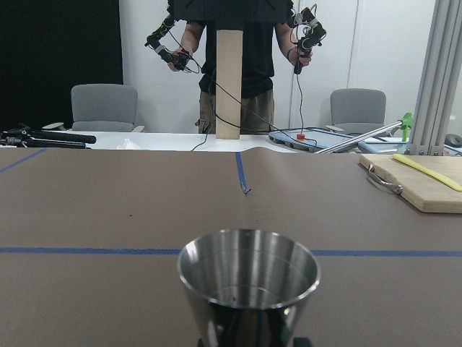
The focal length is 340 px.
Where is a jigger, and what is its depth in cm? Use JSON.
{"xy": [249, 281], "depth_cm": 13.9}
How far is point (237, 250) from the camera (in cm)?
13.9
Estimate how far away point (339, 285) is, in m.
0.29
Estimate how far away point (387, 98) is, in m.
2.62
